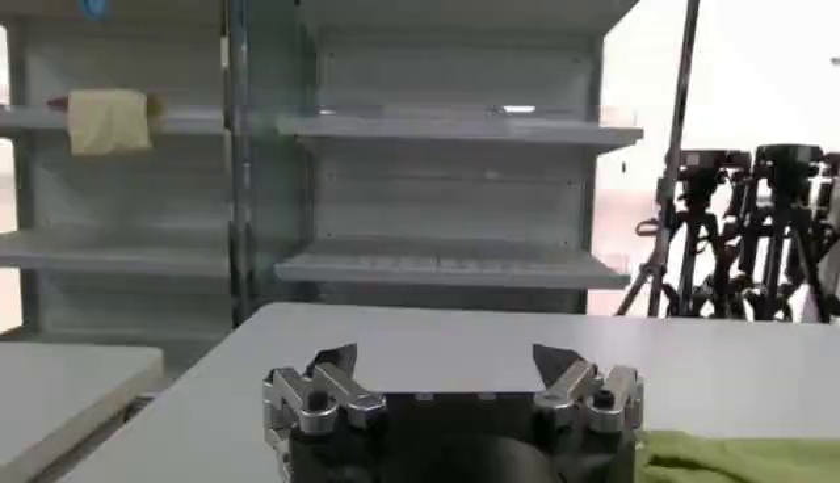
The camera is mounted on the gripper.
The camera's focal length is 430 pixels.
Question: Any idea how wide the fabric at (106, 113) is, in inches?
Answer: 7.3 in

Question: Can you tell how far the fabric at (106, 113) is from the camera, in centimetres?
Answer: 103.6 cm

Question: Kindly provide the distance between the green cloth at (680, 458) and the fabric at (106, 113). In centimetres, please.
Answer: 128.3 cm

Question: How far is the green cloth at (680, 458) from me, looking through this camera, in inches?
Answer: 12.5 in

